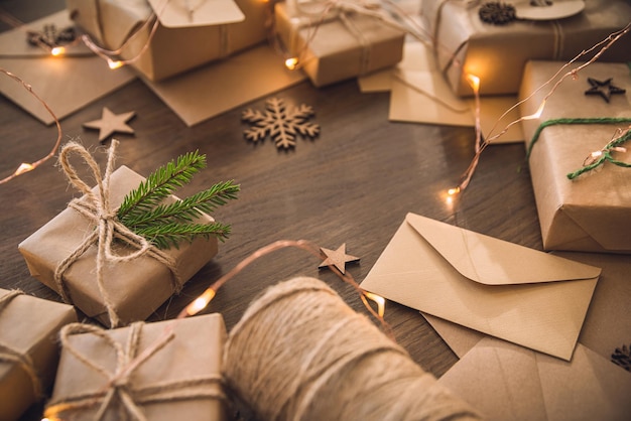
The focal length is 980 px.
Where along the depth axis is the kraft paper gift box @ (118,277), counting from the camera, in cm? 66.8 cm
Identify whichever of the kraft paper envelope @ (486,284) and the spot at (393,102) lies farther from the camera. The spot at (393,102)
